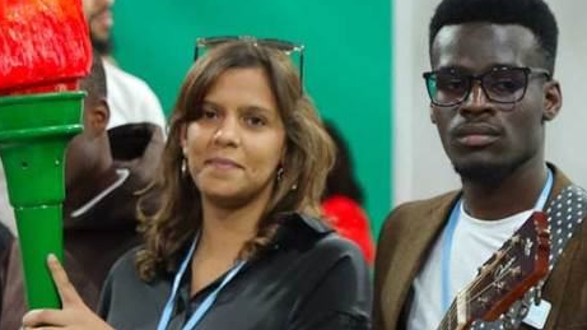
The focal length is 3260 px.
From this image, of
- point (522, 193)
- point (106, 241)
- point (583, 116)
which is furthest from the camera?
point (583, 116)

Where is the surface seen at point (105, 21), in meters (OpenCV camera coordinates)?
(-0.66, -0.50, 11.46)

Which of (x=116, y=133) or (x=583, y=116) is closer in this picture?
(x=116, y=133)

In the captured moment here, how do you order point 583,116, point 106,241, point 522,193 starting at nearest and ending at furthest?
point 522,193
point 106,241
point 583,116

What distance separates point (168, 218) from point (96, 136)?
795 millimetres

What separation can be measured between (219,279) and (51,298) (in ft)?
1.55

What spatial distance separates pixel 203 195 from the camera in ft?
22.8

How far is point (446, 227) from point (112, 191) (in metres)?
1.47

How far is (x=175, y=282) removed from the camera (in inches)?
269

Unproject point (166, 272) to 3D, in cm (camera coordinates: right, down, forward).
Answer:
(-27, 23, 693)

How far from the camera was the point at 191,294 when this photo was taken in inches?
266

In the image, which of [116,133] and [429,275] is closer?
[429,275]

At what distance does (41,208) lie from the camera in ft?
20.7

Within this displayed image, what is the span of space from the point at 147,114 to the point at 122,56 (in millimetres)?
1824

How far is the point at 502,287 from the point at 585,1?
5328 mm

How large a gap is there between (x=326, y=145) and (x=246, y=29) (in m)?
5.45

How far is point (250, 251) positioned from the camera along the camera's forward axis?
264 inches

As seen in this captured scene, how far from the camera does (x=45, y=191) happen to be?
6.27 metres

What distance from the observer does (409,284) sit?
6.31m

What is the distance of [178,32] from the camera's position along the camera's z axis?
12.7 meters

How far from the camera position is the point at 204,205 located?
6.98 metres

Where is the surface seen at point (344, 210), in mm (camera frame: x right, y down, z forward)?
(176, 159, 11297)

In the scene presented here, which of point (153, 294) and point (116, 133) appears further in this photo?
point (116, 133)
